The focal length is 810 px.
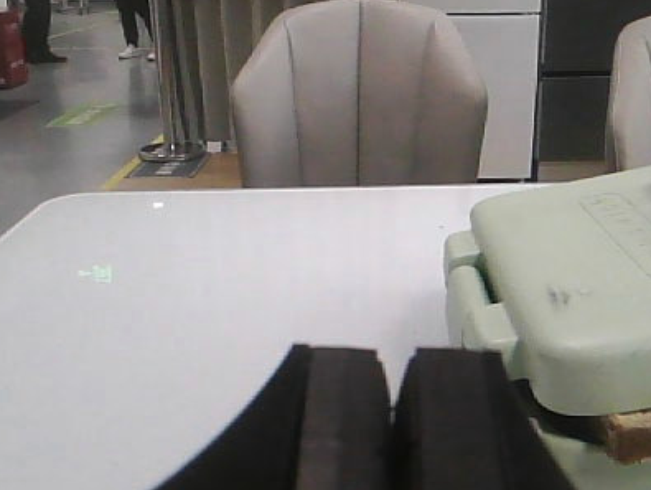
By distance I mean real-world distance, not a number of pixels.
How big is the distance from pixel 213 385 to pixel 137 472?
94 mm

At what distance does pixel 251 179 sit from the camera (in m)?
1.591

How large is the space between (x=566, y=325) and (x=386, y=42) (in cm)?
131.5

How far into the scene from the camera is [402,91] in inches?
62.83

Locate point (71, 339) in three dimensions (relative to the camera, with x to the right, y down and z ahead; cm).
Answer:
(-18.4, 6.8, 61.6)

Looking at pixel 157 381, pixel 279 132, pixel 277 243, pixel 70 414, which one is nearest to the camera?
pixel 70 414

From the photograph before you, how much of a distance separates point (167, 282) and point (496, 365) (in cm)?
61.7

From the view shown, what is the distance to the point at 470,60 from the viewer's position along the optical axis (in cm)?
154.4

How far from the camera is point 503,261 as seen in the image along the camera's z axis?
0.456 meters

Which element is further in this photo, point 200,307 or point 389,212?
point 389,212

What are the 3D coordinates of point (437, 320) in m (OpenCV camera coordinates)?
(0.085, 0.058, 0.612)

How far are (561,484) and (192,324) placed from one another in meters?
0.560

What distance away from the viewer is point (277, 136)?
5.237 feet

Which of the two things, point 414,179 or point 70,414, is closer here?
point 70,414

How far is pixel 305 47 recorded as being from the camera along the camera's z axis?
1.601 metres

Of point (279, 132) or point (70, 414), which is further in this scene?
point (279, 132)

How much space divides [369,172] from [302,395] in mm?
1575

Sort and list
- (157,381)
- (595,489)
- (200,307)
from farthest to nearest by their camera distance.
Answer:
(200,307)
(157,381)
(595,489)

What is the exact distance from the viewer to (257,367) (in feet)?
1.835

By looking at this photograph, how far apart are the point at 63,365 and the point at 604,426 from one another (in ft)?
1.245

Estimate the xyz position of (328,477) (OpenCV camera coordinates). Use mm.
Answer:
(0, 24, 85)

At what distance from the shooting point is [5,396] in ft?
1.776

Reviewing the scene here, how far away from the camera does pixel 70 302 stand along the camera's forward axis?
2.222 feet
